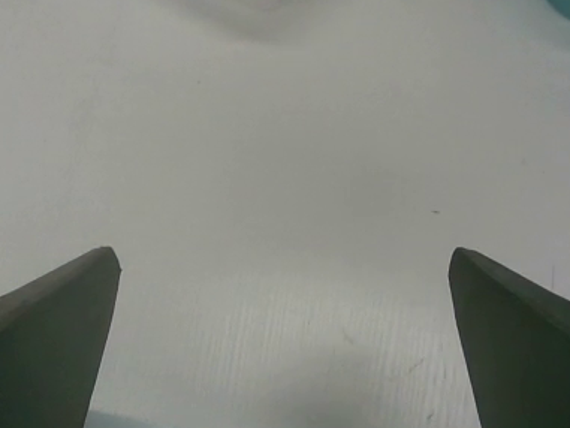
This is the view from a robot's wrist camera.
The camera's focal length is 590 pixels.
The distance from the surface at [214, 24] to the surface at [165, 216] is 17.0 centimeters.
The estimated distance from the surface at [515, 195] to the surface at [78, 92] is 35.6 centimeters.
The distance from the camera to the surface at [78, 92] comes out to 48.0 centimeters.
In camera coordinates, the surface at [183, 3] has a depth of 49.5 centimeters.
